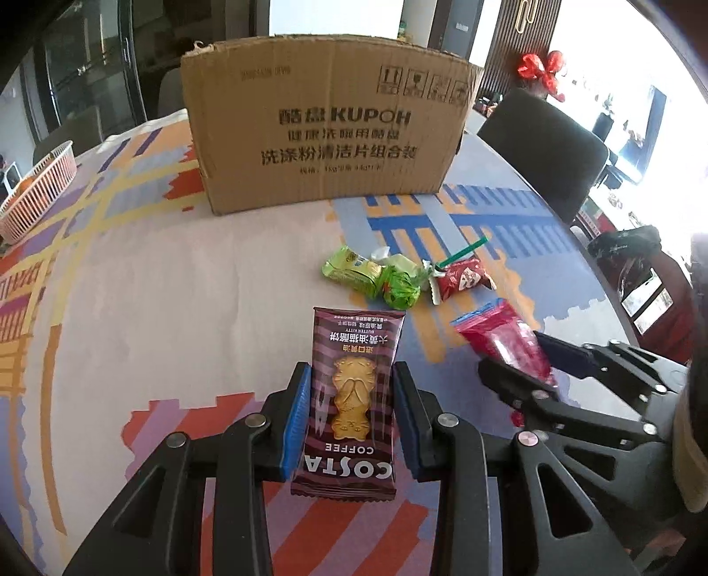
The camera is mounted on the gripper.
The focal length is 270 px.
How far would I have to move to get from the point at column 329, row 145 to the point at column 367, row 380 in a straight line?
a) 281 mm
b) 177 mm
c) 447 mm
b) 177 mm

How far would I have to move to get from the point at column 346, row 236 to the point at column 242, row 354 in a straight line?
a) 124 mm
b) 233 mm
a) 124 mm

How far would I have to move to get from the point at column 124, row 393 to the point at column 402, row 372 in a straight line?
a) 340 mm
b) 180 mm
b) 180 mm

Tell me whether the point at column 124, row 393 is closer to the camera than the point at column 402, row 372.
a) Yes
b) No
b) No

Quick one: the point at column 242, row 354 nearer the lens than the point at column 329, row 145?
a) No
b) Yes
b) Yes

Estimate how far from the lens the point at column 346, row 236 is.
a) 462 mm
b) 104 mm
c) 973 mm
d) 220 mm
d) 220 mm

